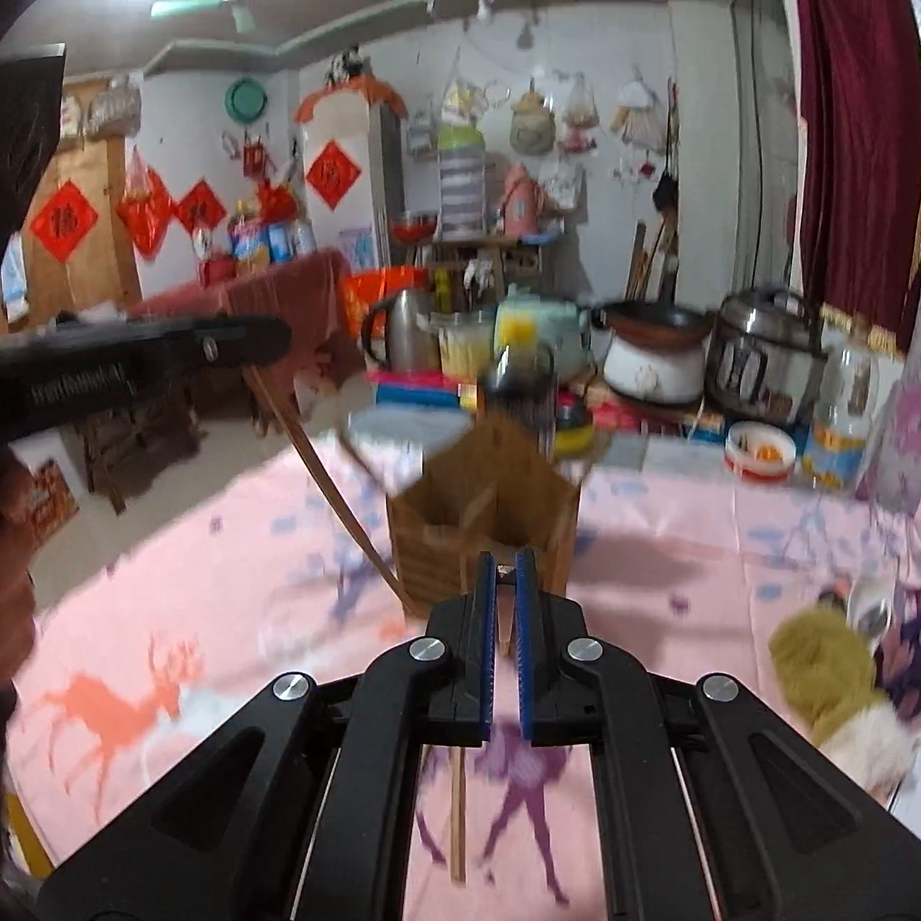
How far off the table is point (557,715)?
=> around 25.4 centimeters
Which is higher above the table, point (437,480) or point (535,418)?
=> point (535,418)
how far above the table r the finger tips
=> around 23.3 centimeters
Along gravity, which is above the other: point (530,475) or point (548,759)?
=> point (530,475)
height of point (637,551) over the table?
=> around 0.0 centimeters
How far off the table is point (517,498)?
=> around 12.1 centimeters
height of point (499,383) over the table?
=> around 20.2 centimeters
